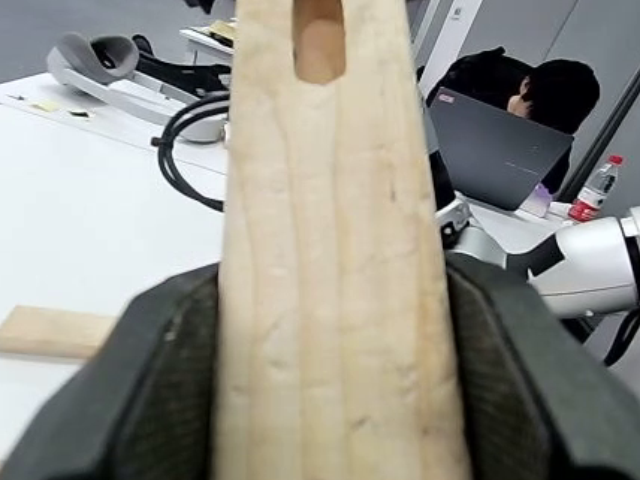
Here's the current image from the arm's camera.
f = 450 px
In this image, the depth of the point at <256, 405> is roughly 71 mm.
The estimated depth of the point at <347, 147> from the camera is 84 mm.
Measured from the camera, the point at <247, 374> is 73 mm away.
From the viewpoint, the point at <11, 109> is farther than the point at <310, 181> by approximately 654 mm.
